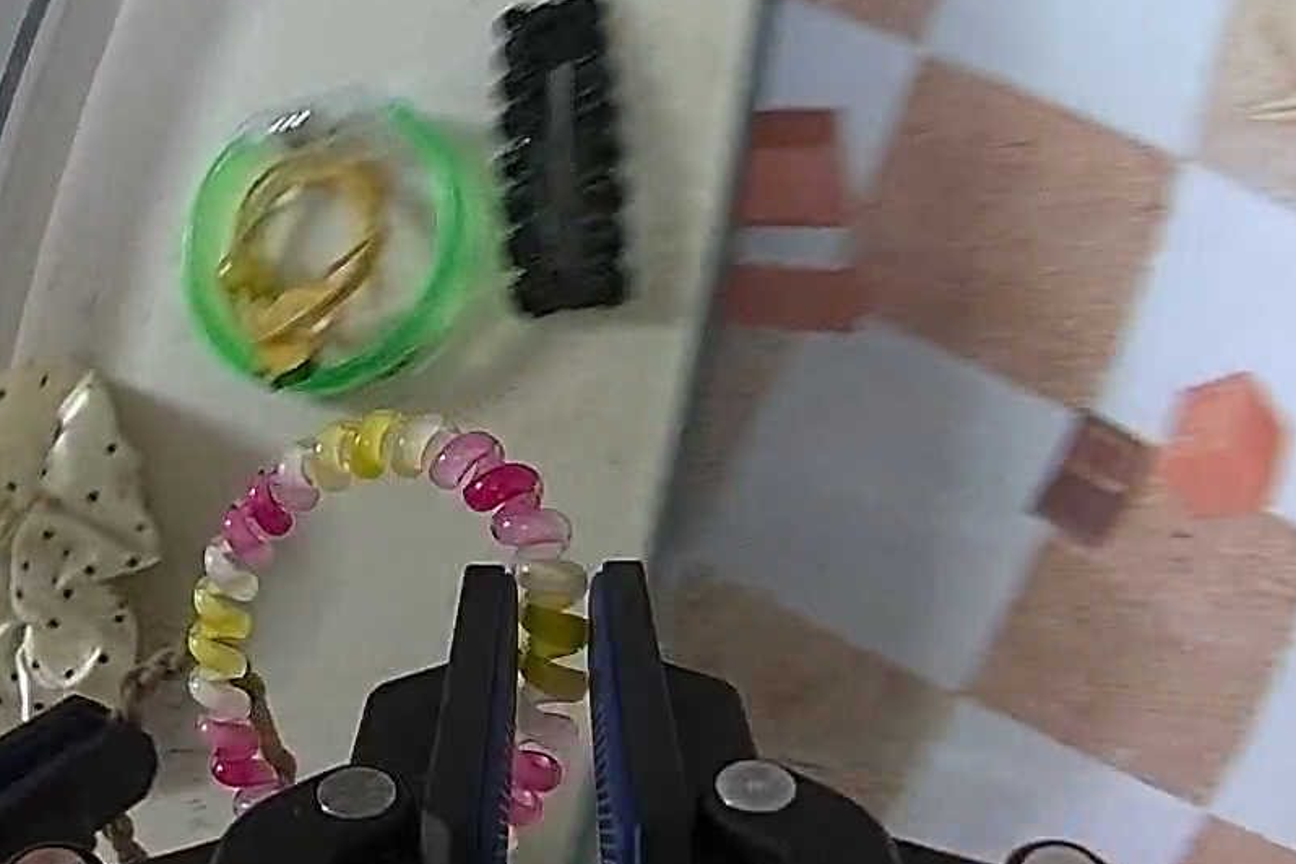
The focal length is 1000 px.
Width-wise, the black hair clip comes in at 0.028 metres.
The distance from the camera to the black hair clip is 0.226 metres.
